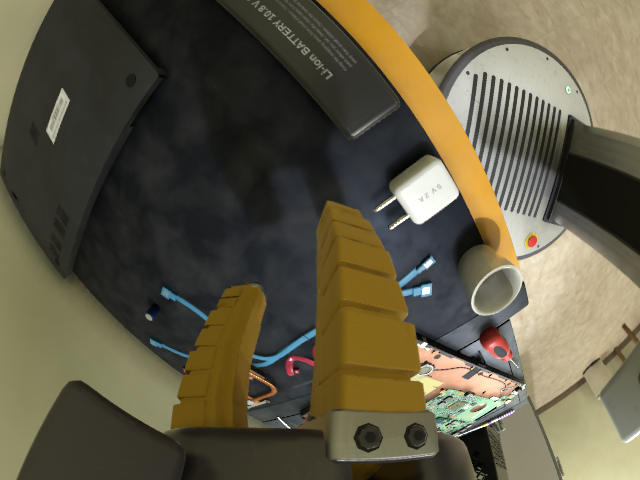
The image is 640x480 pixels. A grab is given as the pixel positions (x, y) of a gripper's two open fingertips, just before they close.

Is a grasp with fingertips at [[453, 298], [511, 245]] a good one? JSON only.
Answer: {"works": true}

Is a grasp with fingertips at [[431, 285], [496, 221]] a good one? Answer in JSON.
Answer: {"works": false, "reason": "slips"}

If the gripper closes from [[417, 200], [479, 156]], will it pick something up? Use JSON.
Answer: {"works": false, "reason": "finger_hits_object"}

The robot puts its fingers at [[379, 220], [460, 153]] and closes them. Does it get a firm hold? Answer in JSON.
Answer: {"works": true}

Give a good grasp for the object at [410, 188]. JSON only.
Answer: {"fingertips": [[387, 210], [452, 162]]}

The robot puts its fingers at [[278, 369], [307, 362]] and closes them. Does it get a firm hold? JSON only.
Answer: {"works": true}

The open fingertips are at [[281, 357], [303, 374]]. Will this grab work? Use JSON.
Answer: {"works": false, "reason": "slips"}

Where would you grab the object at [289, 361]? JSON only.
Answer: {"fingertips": [[279, 366], [304, 364]]}

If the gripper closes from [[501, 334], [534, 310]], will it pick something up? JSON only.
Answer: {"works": false, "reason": "finger_hits_object"}

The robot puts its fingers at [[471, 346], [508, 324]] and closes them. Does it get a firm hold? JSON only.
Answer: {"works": true}

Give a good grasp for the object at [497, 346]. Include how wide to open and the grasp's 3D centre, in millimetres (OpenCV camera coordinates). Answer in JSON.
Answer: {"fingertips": [[479, 349], [507, 327]], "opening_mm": 47, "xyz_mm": [221, 126, 261]}

